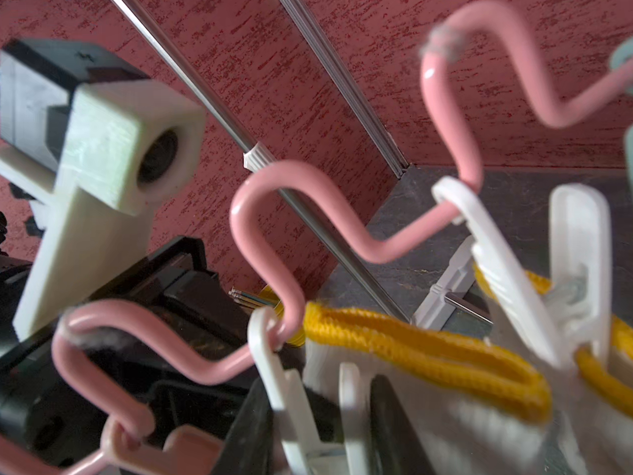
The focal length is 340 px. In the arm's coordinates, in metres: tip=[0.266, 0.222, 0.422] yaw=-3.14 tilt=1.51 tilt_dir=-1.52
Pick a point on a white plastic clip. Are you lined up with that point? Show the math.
White plastic clip: at (283, 396)
Where the gripper would land, going straight down: (325, 399)
Error right in the picture ~ 0.001 m
Error up in the picture ~ -0.009 m
Picture right, in the arm's axes = (cos(yaw), sin(yaw)) = (cos(-3.14), sin(-3.14)) = (-1.000, -0.002)
Picture up, in the arm's axes = (-sin(yaw), cos(yaw)) = (0.002, -1.000)
Move = error right * picture right + error up * picture up = 0.001 * (-1.000, -0.002) + (-0.009) * (0.002, -1.000) = (-0.001, 0.009) m
New position = tip + move = (0.266, 0.222) + (-0.001, 0.009) = (0.265, 0.231) m
Length of the move = sqrt((-0.001)**2 + 0.009**2) = 0.009 m
Lined up (within 0.02 m)? 0.009 < 0.02, so yes
